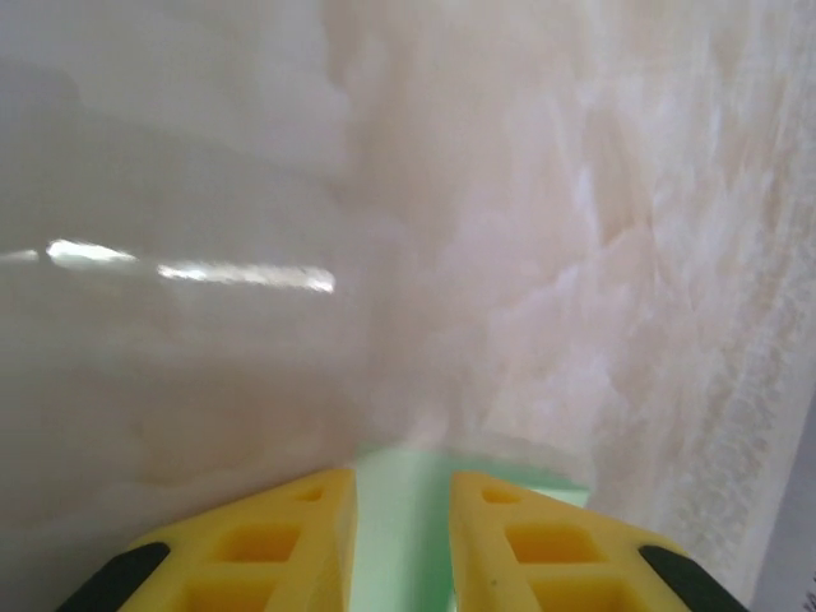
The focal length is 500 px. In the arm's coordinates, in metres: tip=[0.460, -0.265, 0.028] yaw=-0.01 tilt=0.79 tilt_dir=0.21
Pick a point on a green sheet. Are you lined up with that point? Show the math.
Green sheet: pixel (398, 529)
Where the gripper would land, going straight down: (380, 477)
Gap right in the picture ≈ 0.004 m
Gap up in the picture ≈ -0.015 m
Picture right, in the arm's axes = (cos(yaw), sin(yaw)) = (cos(-0.01), sin(-0.01)) = (1.000, -0.010)
Picture up, in the arm's axes = (-sin(yaw), cos(yaw)) = (0.010, 1.000)
Move = gap right · picture right + gap up · picture up = 0.004 · (1.000, -0.010) + (-0.015) · (0.010, 1.000) = (0.004, -0.015) m
Target = tip + move = (0.460, -0.265) + (0.004, -0.015) = (0.464, -0.280) m
Length of the move = √(0.004² + (-0.015)²) = 0.016 m
Lined up (within 0.02 m)? 0.016 < 0.02, so yes
